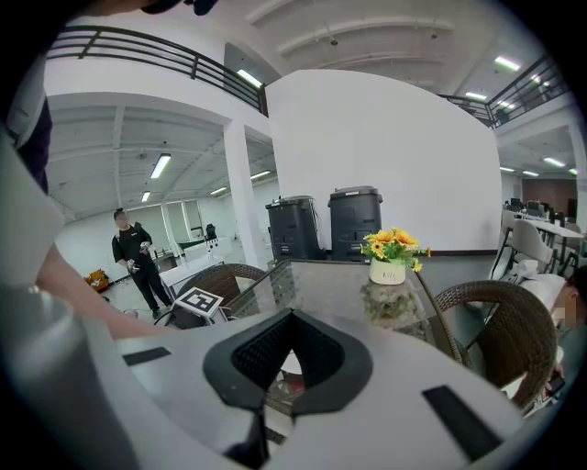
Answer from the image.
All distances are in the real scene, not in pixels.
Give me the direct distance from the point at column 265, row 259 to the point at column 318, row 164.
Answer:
Looks like 1.67m.
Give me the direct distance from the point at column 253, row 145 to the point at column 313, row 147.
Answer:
Looks like 1.51m.
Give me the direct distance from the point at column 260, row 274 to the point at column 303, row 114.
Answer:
Looks like 2.52m.
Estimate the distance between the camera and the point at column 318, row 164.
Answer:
It's 1.98m away.
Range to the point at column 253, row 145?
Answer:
About 2.63m from the camera.
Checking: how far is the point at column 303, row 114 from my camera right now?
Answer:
Depth: 1.81m.
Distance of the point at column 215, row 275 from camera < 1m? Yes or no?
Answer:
Yes
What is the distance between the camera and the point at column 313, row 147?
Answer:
1.94m.
